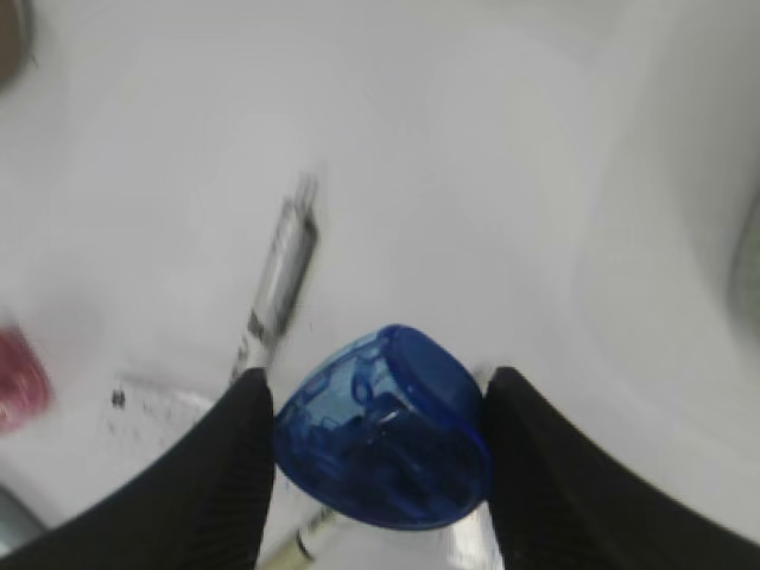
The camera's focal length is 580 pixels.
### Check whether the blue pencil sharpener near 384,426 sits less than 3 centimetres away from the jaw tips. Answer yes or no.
Yes

